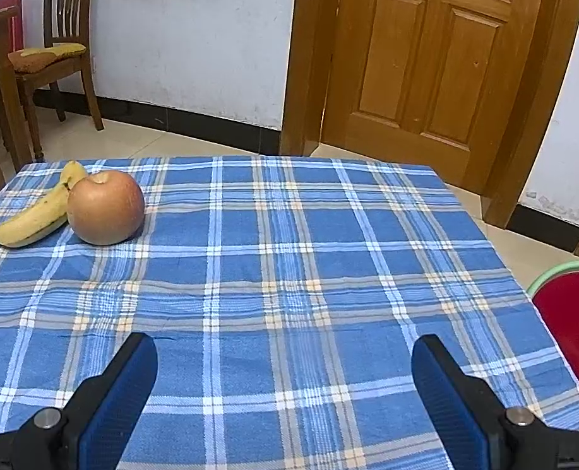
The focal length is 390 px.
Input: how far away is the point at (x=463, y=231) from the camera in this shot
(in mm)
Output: 404 millimeters
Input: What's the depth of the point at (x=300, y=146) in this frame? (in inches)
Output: 61 inches
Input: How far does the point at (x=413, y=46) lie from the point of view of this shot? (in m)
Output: 1.34 meters
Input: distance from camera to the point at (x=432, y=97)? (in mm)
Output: 1430 millimeters
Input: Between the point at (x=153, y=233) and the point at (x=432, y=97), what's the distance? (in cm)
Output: 141 centimeters
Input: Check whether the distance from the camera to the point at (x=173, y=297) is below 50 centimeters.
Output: yep
